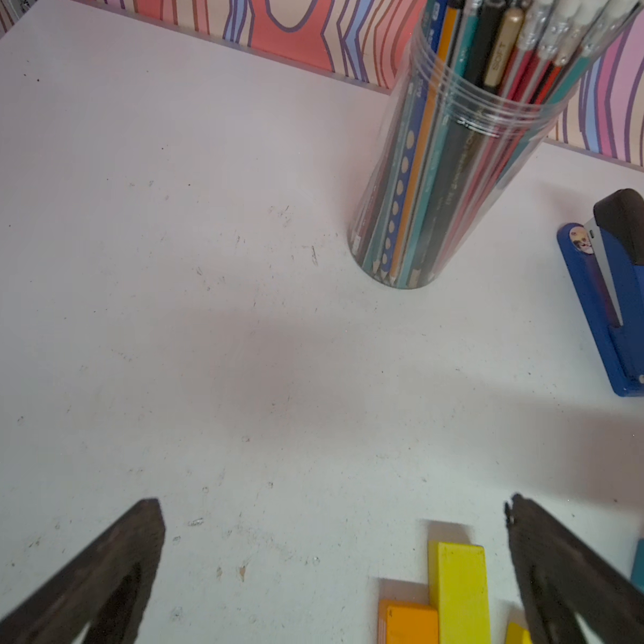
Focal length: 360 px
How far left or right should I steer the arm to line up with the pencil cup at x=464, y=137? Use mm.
I'd say 62 millimeters right.
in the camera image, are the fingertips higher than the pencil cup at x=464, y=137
No.
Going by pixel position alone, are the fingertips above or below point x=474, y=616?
In the camera image, the fingertips are above point x=474, y=616.
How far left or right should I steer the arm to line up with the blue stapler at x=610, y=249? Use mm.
I'd say 224 millimeters right.
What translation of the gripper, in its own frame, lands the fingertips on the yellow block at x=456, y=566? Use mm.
You'd move 69 millimeters right, 117 millimeters down and 57 millimeters forward.
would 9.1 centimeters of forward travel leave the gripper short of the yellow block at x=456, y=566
No.
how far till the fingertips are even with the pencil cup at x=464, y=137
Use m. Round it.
It's 0.13 meters.
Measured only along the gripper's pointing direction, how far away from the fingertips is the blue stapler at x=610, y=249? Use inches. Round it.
It's 9 inches.
